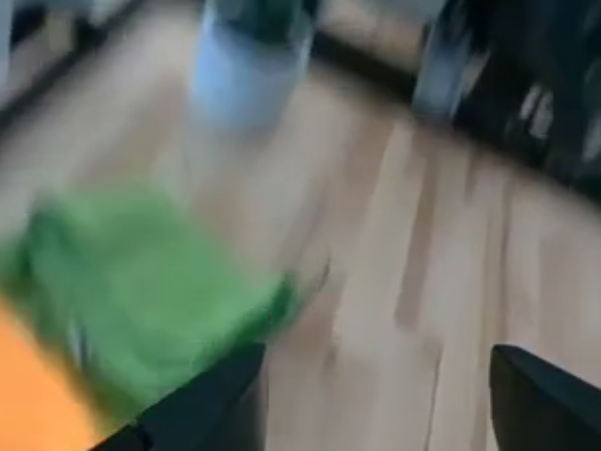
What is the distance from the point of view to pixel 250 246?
49.1 centimetres

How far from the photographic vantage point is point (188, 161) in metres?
0.529

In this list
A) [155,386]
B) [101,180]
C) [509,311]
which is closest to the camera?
[155,386]

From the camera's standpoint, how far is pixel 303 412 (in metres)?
0.412

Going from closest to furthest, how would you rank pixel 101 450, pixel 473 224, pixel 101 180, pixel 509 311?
pixel 101 450 → pixel 101 180 → pixel 509 311 → pixel 473 224

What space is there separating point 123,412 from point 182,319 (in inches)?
2.35

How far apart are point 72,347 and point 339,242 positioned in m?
0.240

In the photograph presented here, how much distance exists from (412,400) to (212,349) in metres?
0.167

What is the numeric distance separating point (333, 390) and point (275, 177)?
20.1 centimetres

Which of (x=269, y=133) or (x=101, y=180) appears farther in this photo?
(x=269, y=133)

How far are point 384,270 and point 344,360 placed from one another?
10.3 centimetres

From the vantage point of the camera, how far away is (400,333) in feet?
1.591

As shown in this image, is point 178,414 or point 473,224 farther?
point 473,224

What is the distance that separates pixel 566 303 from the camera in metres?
0.576

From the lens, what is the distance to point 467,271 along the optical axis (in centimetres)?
55.9

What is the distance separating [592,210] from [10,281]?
1.924 ft

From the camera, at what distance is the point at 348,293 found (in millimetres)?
493

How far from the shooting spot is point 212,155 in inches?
21.42

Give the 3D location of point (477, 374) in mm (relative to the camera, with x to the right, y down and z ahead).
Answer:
(137, 115, 483)

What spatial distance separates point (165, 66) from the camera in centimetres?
59.6

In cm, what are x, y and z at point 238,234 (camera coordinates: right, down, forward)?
(-4.7, 0.7, 49.4)

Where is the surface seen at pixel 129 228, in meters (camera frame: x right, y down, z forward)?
(-0.102, 0.002, 0.387)

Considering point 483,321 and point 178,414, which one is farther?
point 483,321
